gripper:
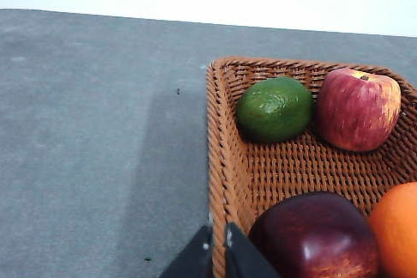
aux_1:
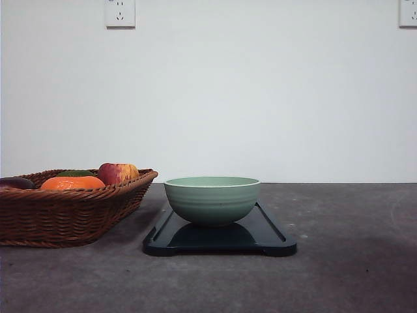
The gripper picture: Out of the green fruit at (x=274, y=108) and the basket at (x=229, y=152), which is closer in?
The basket
